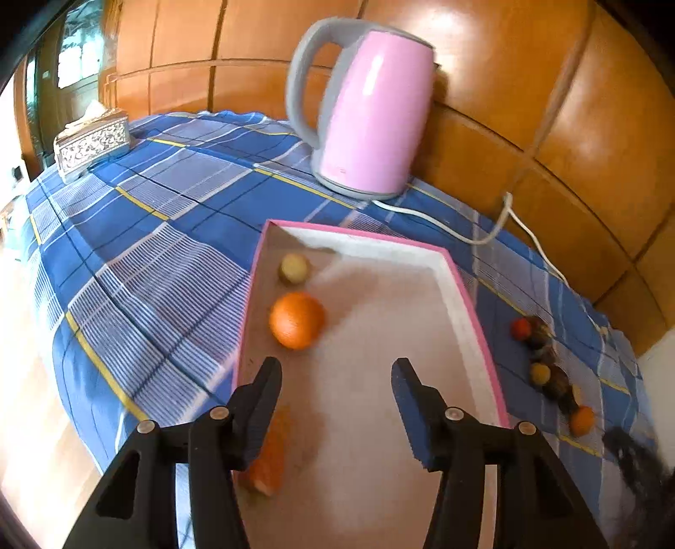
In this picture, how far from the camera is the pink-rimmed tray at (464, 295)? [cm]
22.4 cm.
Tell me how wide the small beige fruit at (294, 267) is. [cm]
2.6 cm.
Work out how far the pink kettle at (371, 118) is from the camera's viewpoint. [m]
0.253 m.
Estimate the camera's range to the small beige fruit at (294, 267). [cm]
20.6 cm.
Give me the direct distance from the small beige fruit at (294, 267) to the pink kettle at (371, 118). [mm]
205 mm.
